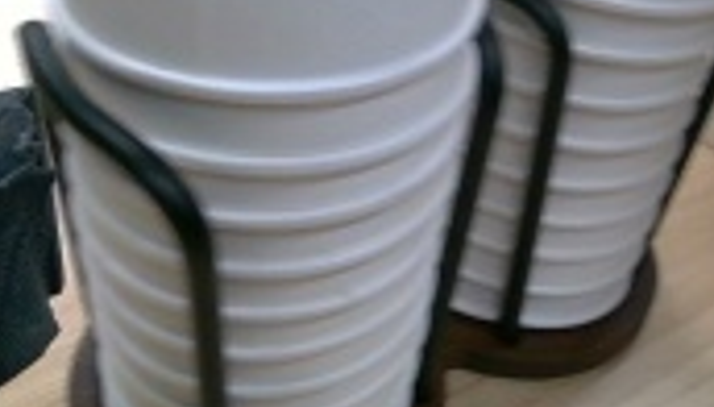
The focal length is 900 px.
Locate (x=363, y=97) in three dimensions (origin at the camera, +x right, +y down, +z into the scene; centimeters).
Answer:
(0.1, -1.9, 15.6)

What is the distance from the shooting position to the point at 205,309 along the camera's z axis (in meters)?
0.17

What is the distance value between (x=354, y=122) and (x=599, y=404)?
164mm

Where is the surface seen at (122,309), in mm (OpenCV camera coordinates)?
(-50, 22, 201)

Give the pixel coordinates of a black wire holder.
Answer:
(197, 251)

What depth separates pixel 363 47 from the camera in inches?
5.95

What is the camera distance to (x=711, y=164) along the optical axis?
38.4 centimetres

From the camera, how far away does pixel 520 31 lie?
0.719 feet

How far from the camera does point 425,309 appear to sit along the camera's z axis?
226mm

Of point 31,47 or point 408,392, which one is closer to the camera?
point 31,47

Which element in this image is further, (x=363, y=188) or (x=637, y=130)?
(x=637, y=130)

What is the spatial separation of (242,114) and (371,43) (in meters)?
0.03

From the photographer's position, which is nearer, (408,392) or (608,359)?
(408,392)

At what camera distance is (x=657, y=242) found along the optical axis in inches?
13.47

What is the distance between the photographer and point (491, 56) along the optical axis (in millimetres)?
197

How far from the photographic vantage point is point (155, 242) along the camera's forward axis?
0.583 feet

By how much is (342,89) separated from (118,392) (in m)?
0.12
